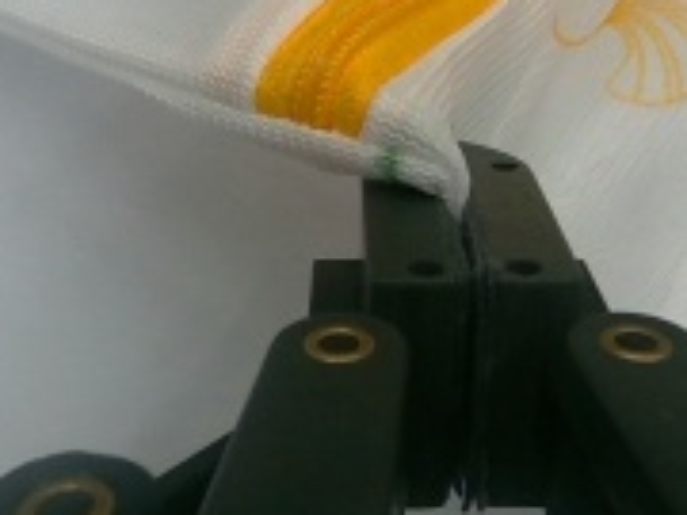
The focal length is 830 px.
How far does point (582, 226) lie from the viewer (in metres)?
0.137

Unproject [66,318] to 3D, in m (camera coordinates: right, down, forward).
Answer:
(-0.040, 0.009, 0.124)

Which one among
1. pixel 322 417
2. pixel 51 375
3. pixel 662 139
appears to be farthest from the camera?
pixel 662 139

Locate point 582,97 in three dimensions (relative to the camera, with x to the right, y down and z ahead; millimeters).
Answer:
(46, -31, 156)

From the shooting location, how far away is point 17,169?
135 mm

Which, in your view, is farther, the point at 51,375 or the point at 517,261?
the point at 51,375

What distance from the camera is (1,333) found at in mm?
121

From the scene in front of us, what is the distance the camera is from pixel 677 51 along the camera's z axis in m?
0.164

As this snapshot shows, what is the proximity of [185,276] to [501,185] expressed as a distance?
53 mm

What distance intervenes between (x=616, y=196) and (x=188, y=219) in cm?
7.3

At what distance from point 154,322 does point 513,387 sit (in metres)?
0.062

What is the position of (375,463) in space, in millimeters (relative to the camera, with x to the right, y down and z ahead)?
(3, 15, 62)

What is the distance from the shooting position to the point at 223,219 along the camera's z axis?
0.135 metres

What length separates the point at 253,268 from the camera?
0.131 m

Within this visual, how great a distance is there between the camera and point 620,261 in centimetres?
13.4

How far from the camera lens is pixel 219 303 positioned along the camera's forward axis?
12.8 cm

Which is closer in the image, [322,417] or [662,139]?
[322,417]

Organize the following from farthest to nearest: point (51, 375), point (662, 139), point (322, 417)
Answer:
point (662, 139), point (51, 375), point (322, 417)

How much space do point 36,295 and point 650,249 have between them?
9.8 centimetres

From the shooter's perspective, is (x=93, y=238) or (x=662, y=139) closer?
(x=93, y=238)

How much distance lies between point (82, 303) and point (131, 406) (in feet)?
0.059

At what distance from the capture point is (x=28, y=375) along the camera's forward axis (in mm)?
119

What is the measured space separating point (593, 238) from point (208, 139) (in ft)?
0.216
